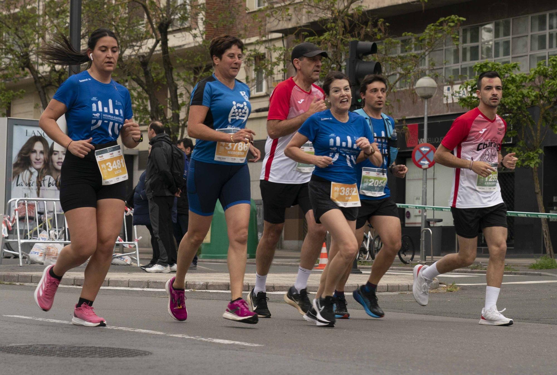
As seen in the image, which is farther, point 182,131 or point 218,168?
point 182,131

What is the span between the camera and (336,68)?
76.0 feet

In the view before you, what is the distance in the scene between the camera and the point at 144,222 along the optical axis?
14.8m

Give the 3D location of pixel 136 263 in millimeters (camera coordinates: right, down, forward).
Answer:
(-2783, 1494, 17906)

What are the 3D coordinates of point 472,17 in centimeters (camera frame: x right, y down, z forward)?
(567, -498, 2661)

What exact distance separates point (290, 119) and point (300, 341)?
7.35 ft

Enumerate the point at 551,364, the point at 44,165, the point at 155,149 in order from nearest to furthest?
the point at 551,364
the point at 155,149
the point at 44,165

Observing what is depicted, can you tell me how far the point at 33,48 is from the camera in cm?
3369

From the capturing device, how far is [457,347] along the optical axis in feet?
19.2

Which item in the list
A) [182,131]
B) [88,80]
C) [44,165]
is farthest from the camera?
[182,131]

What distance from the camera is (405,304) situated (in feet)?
31.9

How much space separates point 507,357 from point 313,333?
4.92ft

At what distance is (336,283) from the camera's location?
23.4 feet

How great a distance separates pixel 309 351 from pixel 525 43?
21722 mm

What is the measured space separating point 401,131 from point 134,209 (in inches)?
515

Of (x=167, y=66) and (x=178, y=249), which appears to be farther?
(x=167, y=66)

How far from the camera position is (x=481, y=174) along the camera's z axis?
7785 mm

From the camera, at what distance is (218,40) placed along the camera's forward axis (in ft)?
23.2

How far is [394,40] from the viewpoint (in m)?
23.7

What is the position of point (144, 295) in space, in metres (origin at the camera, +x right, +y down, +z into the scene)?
(-1.53, 1.24, 10.45)

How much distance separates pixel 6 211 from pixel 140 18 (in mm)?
13457

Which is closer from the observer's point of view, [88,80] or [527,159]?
[88,80]

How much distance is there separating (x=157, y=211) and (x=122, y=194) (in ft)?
23.7
